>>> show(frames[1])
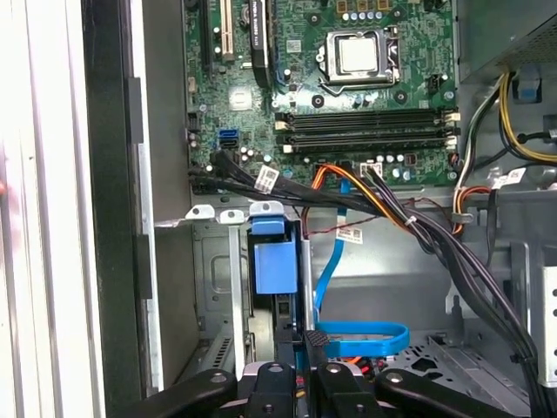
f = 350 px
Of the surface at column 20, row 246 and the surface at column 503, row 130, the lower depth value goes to the surface at column 503, row 130.
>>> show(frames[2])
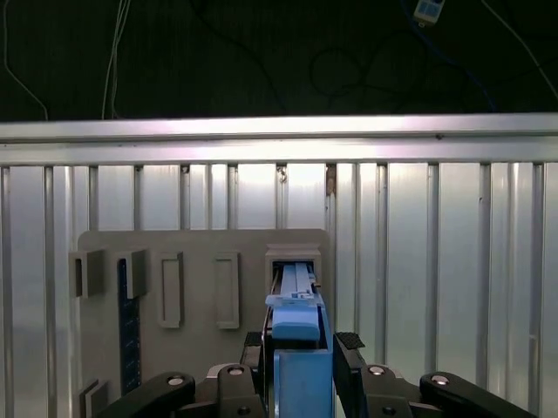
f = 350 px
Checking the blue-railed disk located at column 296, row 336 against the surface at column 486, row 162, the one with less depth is the blue-railed disk located at column 296, row 336.
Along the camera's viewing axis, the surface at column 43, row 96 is 1139 millimetres out.
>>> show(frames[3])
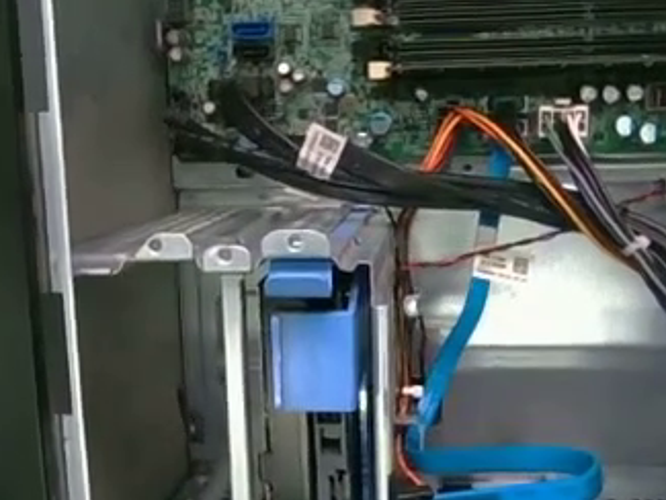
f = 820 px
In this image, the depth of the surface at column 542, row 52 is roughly 317 millimetres.
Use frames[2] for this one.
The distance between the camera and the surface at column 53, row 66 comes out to 1138 millimetres.
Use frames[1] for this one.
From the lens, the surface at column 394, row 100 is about 313 millimetres away.
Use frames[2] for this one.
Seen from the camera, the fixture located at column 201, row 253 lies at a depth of 274 millimetres.
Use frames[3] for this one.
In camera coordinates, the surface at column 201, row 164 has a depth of 356 millimetres.
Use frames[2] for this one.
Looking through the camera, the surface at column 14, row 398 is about 296 millimetres away.
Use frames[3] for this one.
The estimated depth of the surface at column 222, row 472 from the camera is 357 millimetres.
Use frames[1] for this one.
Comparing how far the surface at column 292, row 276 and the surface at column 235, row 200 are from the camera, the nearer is the surface at column 292, row 276.
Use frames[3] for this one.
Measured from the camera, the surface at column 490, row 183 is 289 millimetres away.
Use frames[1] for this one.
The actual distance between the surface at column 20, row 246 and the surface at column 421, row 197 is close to 399 millimetres.
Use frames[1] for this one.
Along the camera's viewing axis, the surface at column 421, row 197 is 320 millimetres out.
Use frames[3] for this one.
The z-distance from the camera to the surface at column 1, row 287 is 199 millimetres.
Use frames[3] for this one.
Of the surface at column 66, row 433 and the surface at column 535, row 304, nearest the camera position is the surface at column 66, row 433.
